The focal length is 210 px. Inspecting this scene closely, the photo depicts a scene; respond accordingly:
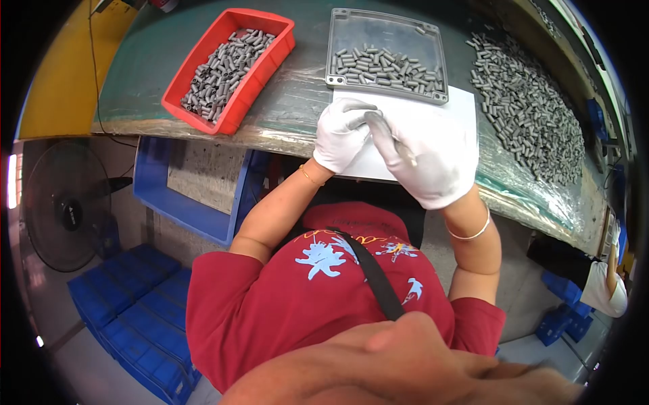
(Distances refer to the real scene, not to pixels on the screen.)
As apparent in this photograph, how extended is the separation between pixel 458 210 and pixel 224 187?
777 millimetres

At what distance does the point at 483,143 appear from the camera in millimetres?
328

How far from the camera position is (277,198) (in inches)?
12.92

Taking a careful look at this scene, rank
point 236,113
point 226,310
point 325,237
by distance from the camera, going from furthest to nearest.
point 236,113 > point 325,237 > point 226,310

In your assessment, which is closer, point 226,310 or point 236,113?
point 226,310

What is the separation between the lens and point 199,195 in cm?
75.5

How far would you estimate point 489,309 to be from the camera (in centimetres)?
18.0

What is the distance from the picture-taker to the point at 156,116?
13.96 inches

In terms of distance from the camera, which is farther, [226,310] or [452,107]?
[452,107]

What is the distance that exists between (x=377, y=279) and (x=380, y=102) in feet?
0.954

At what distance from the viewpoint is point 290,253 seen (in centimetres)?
23.2

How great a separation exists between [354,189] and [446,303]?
2.794ft

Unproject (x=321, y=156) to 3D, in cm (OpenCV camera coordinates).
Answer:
(-0.7, -7.1, 29.4)

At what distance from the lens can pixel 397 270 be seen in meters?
0.222

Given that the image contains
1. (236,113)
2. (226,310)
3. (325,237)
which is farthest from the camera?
(236,113)

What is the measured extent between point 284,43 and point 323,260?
35.4 cm

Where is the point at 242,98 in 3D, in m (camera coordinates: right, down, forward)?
(-0.140, -0.179, 0.294)

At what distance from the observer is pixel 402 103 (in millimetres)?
324

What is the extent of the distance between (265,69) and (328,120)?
0.550 feet

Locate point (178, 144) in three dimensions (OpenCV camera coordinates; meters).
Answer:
(-0.668, -0.277, 0.739)

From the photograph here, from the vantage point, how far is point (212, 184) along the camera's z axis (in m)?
0.743

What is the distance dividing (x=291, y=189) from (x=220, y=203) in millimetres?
562
